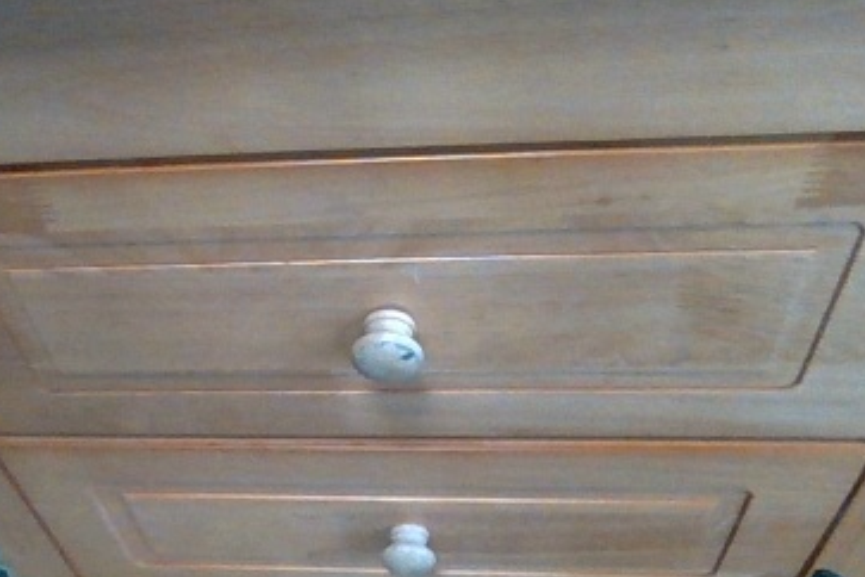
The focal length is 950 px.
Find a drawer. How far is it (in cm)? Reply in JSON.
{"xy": [692, 523], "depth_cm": 42.1}
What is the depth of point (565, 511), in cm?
42.2
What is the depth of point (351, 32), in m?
0.242
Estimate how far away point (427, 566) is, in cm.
44.2
